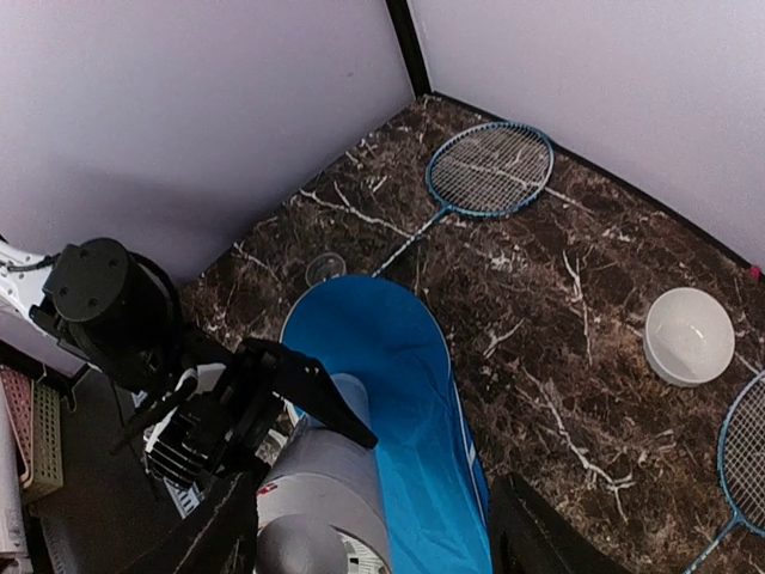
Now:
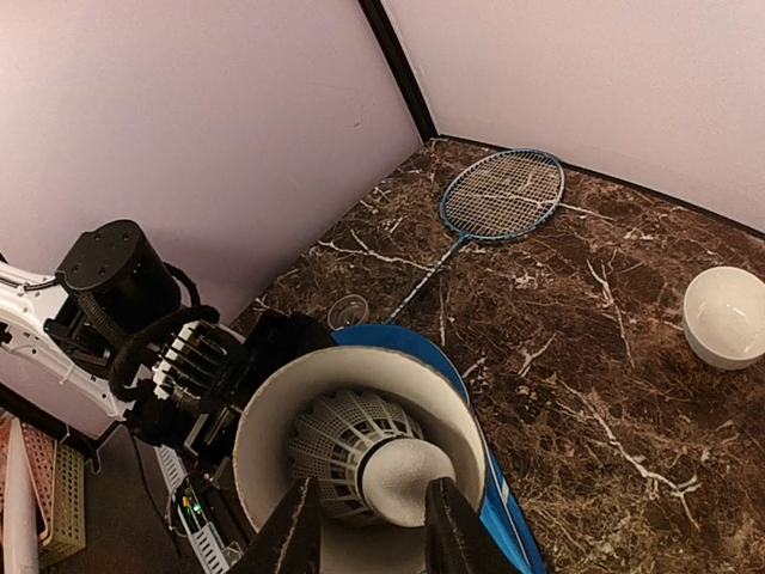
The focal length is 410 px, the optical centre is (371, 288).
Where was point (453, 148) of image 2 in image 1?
[445, 110]
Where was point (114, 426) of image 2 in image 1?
[88, 365]
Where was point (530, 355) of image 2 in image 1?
[496, 338]
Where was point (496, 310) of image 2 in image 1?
[470, 288]
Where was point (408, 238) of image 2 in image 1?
[390, 200]
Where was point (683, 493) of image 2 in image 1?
[617, 488]
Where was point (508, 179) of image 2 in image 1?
[497, 154]
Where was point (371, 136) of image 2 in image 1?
[363, 87]
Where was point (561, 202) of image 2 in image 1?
[546, 186]
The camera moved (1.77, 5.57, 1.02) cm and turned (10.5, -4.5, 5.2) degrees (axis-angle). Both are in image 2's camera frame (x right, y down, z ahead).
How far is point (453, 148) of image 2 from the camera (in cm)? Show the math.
In image 1: (445, 110)
Lens distortion: too large to triangulate
Depth ~ 79.4 cm
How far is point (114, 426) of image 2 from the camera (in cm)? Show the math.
In image 1: (88, 365)
Lens distortion: too large to triangulate
Depth ~ 69.3 cm
